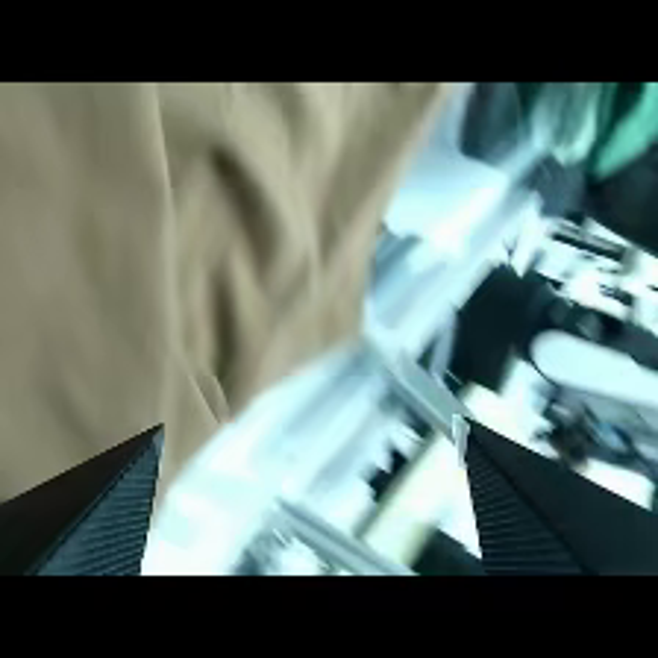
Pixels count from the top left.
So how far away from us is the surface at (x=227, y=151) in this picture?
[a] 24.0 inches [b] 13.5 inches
b

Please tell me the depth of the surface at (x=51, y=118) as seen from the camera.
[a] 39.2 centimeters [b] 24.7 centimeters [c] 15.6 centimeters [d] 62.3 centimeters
b

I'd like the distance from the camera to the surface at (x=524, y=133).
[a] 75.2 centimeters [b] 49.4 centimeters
a

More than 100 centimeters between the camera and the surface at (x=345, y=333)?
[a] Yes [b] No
b

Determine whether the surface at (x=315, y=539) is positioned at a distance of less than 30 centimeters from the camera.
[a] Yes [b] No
b

